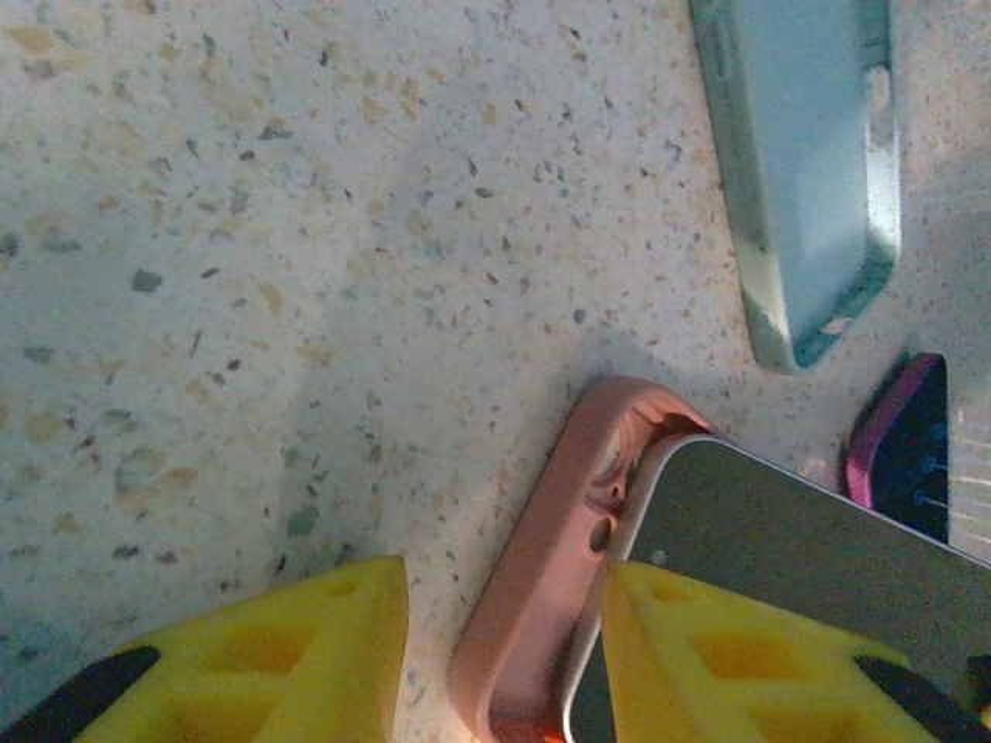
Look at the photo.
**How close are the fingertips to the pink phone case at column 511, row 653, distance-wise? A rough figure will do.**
Right now, the pink phone case at column 511, row 653 is 2 centimetres from the gripper tips.

